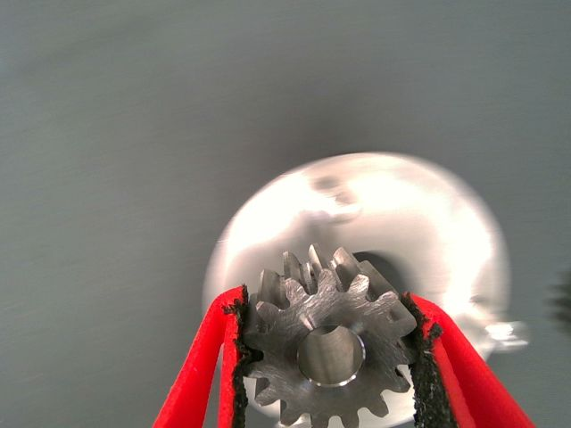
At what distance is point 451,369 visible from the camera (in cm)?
7.0

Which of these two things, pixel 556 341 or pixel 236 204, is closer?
pixel 236 204

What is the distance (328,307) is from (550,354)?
16.7 cm

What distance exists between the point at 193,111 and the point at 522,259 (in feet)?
0.546

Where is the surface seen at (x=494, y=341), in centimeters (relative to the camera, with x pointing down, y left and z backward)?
(6.2, -10.2, -17.3)

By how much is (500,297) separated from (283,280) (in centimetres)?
13.2

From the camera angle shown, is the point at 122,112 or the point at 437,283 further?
the point at 437,283

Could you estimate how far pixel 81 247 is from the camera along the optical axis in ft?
0.477

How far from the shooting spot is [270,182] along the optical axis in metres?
0.148

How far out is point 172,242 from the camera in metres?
0.149

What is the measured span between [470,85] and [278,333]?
0.136m

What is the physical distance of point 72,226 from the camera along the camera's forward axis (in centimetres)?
14.4

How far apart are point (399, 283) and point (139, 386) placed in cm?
13.0

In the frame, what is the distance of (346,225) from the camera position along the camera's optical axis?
0.501 feet

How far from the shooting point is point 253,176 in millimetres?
147

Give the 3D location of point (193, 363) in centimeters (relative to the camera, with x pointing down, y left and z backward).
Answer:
(2.9, 2.0, -7.0)

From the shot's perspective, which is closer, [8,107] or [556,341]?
[8,107]

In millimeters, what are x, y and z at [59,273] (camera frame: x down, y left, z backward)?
(24, 99, -146)

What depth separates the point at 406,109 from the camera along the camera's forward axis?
0.149 meters

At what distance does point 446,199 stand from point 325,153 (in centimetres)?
5.8

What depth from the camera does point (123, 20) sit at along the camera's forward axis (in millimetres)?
132
